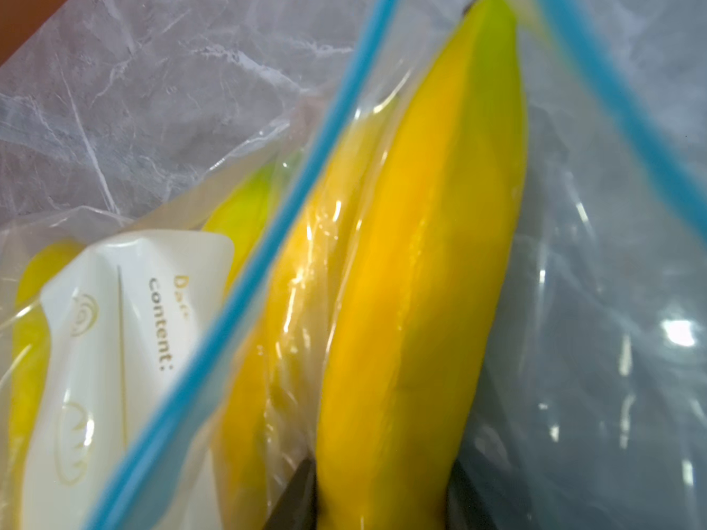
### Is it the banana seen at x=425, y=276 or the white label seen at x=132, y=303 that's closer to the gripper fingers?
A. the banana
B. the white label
A. the banana

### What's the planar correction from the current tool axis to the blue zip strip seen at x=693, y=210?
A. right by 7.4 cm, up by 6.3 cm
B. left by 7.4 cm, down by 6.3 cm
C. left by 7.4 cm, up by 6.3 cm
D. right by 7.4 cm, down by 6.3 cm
A. right by 7.4 cm, up by 6.3 cm

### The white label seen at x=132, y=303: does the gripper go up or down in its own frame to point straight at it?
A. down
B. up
B. up

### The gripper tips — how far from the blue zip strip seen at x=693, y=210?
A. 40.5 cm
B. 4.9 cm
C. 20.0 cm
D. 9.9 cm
D. 9.9 cm

